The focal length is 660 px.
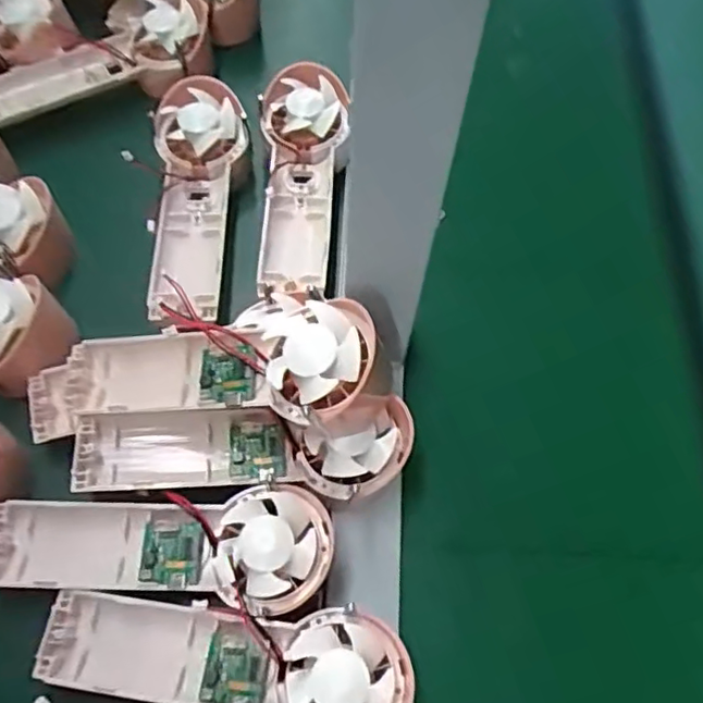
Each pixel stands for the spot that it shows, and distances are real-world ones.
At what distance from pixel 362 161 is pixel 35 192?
10.61 inches

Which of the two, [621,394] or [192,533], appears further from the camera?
[621,394]

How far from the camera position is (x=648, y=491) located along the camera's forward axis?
17.61 inches

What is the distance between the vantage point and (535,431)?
17.62 inches

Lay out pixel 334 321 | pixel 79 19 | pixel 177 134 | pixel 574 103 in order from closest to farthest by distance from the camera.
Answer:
pixel 334 321 → pixel 177 134 → pixel 79 19 → pixel 574 103

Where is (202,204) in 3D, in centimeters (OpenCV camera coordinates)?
(-9.7, -9.6, 43.0)

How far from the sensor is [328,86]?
1.452 ft

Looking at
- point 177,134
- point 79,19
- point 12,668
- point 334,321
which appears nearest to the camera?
point 334,321

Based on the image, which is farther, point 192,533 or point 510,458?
point 510,458

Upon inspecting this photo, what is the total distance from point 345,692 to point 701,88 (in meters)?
0.631

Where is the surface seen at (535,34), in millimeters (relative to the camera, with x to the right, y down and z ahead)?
(144, -248, 516)

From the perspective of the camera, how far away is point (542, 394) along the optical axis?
43.6 centimetres

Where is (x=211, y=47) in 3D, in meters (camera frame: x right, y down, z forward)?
(-0.109, -0.238, 0.516)

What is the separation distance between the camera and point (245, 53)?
1.795 feet

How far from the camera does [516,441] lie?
1.481ft

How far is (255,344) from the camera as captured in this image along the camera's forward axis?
0.339m

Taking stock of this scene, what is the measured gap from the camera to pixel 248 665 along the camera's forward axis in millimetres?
311

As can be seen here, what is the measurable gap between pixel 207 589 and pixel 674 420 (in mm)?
312

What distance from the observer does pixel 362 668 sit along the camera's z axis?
0.971 ft

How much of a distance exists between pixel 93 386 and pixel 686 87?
59.9 centimetres

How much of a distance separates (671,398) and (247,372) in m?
0.282

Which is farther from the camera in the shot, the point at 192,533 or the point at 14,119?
the point at 14,119

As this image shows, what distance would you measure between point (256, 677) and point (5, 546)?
145 millimetres
